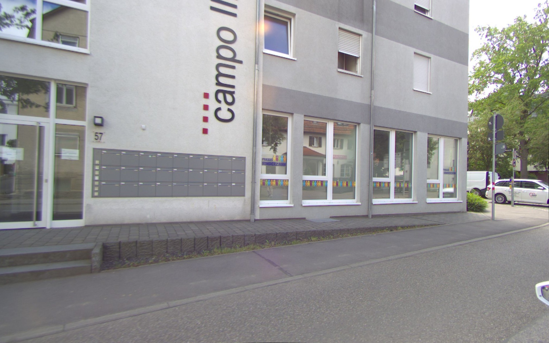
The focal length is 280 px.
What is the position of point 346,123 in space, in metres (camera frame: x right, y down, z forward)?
(2.49, -1.70, 10.02)

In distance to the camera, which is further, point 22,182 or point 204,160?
point 22,182

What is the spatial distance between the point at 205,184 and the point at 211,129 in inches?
53.4

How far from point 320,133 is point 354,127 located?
57.3 inches

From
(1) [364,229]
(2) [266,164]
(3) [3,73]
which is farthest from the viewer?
(2) [266,164]

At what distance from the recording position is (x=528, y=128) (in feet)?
87.9

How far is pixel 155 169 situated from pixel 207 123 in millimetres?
1677

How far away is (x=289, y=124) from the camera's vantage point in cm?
842

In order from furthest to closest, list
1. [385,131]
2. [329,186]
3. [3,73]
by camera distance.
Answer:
[385,131]
[329,186]
[3,73]

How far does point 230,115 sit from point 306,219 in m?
3.51

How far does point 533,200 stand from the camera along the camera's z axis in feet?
51.2

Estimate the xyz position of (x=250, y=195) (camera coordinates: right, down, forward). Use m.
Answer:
(-0.71, 0.58, 7.62)

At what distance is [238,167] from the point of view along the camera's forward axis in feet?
24.8

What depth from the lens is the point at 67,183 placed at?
835 cm

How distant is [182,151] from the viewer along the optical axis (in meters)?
6.91

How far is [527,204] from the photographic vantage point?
15.3m

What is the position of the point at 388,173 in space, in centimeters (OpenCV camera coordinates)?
(412, 0, 1040)

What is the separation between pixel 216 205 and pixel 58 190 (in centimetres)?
495

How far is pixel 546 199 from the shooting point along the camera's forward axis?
15.0 m

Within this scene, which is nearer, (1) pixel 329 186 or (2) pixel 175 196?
(2) pixel 175 196

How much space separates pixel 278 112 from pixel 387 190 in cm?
513

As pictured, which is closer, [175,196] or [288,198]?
[175,196]

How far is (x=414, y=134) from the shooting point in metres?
10.9
